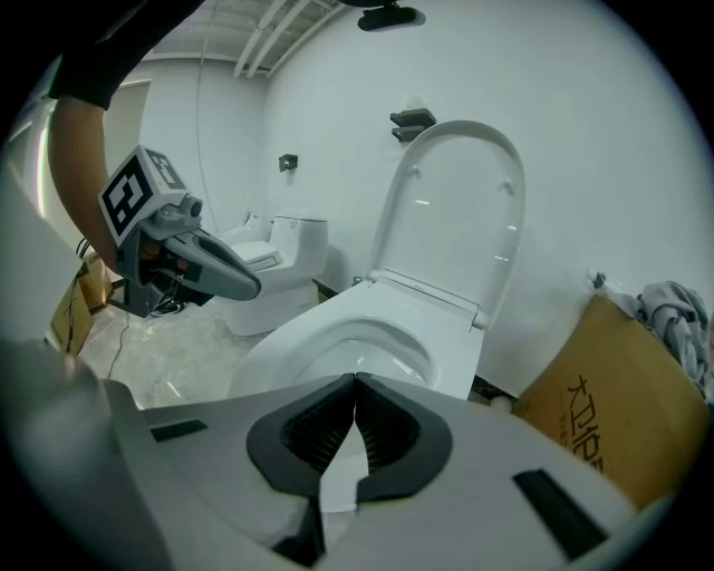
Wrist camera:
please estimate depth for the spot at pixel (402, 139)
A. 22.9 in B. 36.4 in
A
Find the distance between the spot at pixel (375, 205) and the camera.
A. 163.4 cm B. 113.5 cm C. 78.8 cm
C
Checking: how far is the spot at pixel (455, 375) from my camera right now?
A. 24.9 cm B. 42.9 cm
A
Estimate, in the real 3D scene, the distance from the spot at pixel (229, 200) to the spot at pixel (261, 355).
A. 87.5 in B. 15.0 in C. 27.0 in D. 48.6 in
A
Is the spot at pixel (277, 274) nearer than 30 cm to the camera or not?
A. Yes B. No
B
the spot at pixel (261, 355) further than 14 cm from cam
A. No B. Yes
B
